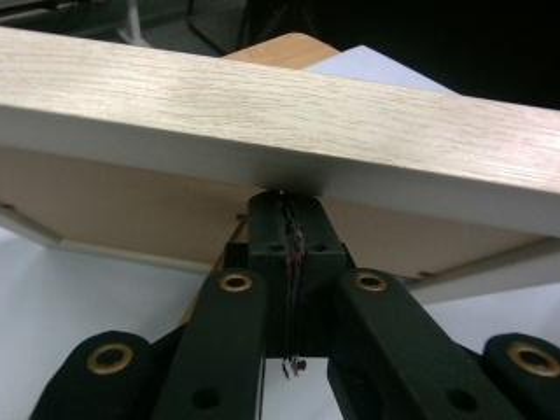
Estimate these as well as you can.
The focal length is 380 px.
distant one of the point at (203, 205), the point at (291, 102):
The point at (203, 205)
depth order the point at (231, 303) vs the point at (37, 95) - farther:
The point at (37, 95)
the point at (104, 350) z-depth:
6 centimeters
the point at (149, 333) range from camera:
23 centimeters
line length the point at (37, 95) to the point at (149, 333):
17 centimeters
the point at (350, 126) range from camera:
10 centimeters
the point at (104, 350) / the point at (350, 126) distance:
8 centimeters
